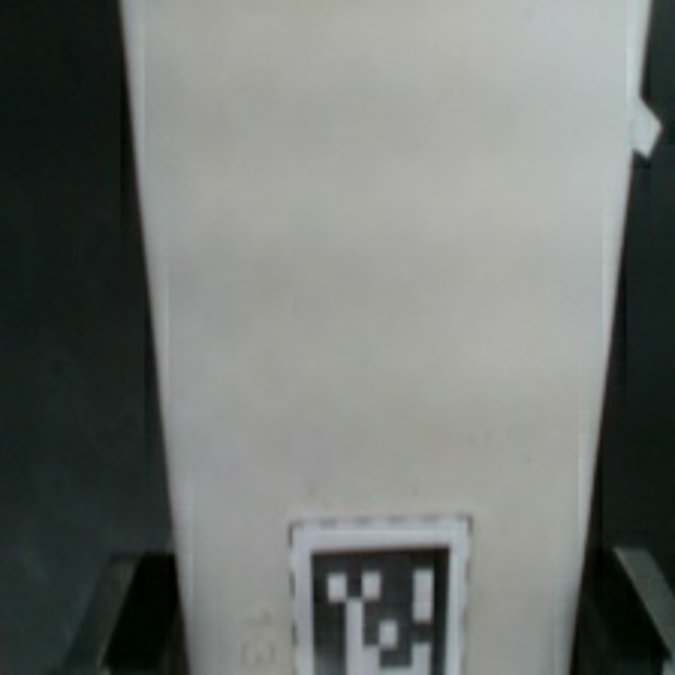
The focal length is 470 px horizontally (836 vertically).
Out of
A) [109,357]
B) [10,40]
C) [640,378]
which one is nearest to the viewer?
[10,40]

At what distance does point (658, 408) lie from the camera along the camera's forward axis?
0.275 m

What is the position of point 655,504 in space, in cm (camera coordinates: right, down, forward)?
(19.1, 5.9, 29.2)

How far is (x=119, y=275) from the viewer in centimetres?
22.4

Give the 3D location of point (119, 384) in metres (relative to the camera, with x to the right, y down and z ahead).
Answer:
(-0.110, 0.014, 0.236)

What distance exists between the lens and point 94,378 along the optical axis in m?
0.233

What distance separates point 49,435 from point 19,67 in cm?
9.9

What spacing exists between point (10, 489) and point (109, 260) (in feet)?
0.294

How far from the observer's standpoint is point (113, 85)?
205 millimetres

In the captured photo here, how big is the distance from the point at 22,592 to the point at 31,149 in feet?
0.449

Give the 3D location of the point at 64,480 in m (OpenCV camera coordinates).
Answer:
(-0.141, 0.043, 0.244)

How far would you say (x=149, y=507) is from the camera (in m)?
0.253

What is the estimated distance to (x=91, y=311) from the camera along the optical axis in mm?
226

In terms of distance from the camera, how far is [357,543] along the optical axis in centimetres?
6.6

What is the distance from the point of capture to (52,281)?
221mm

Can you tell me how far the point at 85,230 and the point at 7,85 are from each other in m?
0.044

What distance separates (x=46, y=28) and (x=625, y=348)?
0.295 metres

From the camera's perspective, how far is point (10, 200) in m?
0.210

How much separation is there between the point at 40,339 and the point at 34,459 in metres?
0.038

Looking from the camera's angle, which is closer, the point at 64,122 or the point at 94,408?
the point at 64,122

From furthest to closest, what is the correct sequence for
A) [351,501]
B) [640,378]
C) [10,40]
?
[640,378] > [10,40] > [351,501]

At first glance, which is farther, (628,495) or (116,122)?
(628,495)

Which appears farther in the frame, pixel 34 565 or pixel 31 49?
pixel 34 565
